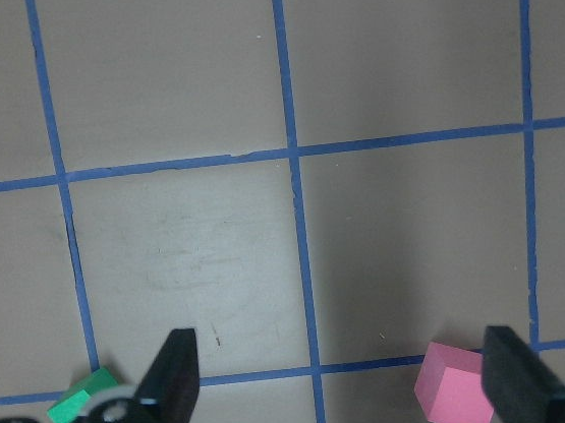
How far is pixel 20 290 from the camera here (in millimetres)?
512

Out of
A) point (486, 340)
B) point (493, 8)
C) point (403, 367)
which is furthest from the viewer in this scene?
point (403, 367)

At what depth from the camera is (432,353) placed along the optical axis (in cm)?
48.8

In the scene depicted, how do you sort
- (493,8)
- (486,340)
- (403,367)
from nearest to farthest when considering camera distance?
(486,340), (493,8), (403,367)

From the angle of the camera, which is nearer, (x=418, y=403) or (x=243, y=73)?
(x=243, y=73)

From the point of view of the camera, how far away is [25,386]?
52.6cm

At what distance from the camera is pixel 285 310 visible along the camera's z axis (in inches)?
19.84

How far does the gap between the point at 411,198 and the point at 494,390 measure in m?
0.364

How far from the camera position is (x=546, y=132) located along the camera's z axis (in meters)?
0.469

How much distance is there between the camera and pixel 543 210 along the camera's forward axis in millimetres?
479

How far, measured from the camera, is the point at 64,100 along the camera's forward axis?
0.483m

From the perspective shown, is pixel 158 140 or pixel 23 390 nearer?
pixel 158 140

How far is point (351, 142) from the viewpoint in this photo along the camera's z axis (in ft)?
1.567

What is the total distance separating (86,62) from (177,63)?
0.089 m

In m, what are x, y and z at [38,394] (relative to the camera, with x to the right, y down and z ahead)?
(-0.266, 0.199, 0.527)

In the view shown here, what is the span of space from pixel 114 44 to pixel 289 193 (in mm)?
224

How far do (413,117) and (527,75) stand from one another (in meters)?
0.119

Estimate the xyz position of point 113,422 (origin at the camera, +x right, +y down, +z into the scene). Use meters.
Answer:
(-0.034, 0.042, 0.096)

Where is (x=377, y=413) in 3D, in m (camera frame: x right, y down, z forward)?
(0.104, 0.223, 0.516)

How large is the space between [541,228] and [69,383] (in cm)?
52.9

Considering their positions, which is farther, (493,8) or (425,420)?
(425,420)

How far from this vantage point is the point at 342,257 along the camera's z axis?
49.4cm

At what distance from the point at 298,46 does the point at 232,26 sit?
66mm
